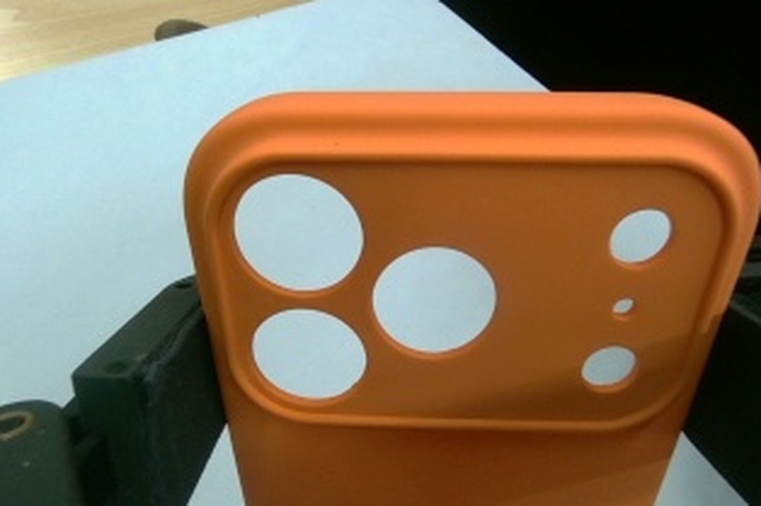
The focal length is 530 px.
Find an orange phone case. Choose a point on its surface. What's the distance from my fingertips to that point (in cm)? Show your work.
Where the fingertips would meet: pixel (434, 300), depth ≈ 11.2 cm
Orange phone case: pixel (476, 468), depth ≈ 8.9 cm
Ahead = object depth - fingertip depth = 8.9 - 11.2 = -2.3 cm
Right of the fingertips ≈ 0.5 cm
Down from the fingertips ≈ 2.8 cm
Straight-line distance = √(ahead² + right² + down²) = √((-2.3)² + 0.5² + 2.8²) = 3.7 cm
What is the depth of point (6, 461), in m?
0.058
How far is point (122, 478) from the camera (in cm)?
6.9
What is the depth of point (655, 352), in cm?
7.8
